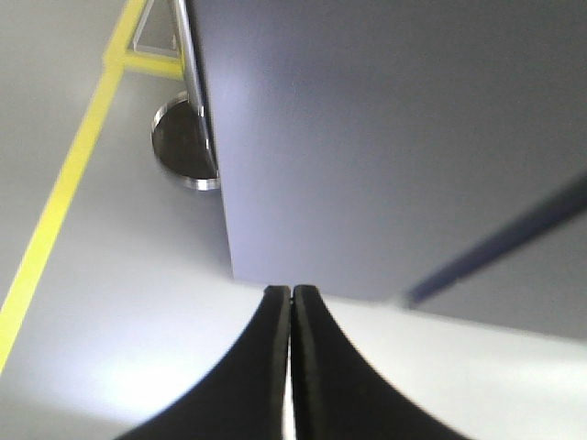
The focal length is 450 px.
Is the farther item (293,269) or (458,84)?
(293,269)

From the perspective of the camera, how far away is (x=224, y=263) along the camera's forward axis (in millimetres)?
1138

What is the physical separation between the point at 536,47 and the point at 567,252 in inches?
16.63

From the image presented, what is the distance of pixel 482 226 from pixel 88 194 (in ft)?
3.217

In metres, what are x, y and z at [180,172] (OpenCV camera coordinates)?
(-0.302, -0.090, 1.193)

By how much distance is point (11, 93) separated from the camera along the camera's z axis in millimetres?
1311

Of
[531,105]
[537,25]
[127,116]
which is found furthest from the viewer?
[127,116]

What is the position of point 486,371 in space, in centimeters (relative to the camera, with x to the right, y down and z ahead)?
(44.1, 38.2, 108.0)

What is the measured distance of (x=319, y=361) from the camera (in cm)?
8.3

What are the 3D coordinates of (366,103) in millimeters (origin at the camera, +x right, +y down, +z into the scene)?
(61, -91, 402)

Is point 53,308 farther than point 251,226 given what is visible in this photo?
Yes

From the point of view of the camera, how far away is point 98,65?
136.5 centimetres

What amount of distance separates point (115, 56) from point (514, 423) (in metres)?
1.431

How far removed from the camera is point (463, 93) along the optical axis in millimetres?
374

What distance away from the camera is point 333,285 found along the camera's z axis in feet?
3.408

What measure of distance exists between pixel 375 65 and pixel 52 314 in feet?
3.291

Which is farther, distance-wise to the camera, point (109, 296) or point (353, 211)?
point (109, 296)

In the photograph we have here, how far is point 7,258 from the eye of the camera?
111.0 cm

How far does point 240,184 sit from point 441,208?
0.255m

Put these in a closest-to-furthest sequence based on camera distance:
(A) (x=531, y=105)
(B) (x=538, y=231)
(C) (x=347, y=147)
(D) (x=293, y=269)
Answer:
(A) (x=531, y=105)
(C) (x=347, y=147)
(B) (x=538, y=231)
(D) (x=293, y=269)

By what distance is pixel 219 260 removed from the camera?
114.1 cm

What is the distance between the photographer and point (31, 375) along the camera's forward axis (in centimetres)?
100.6

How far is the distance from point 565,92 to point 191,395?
0.384m
